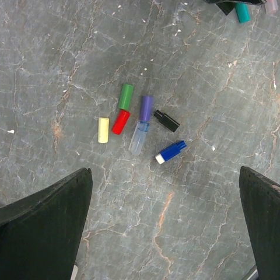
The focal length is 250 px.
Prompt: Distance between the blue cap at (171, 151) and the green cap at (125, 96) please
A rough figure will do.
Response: 88mm

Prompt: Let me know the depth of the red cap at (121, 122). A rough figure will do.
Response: 314mm

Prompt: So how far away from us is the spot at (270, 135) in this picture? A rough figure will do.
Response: 313mm

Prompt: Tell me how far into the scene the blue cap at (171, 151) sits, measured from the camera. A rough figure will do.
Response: 314mm

